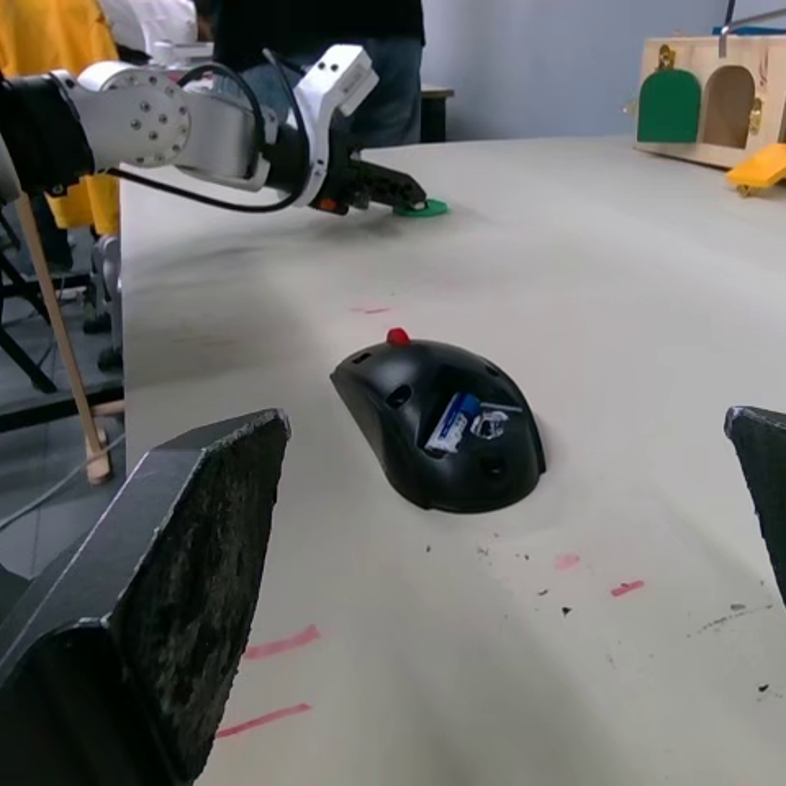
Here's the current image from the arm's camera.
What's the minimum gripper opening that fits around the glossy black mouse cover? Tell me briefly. Around 6.0 cm, I'd say.
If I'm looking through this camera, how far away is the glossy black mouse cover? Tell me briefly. 22.7 cm.
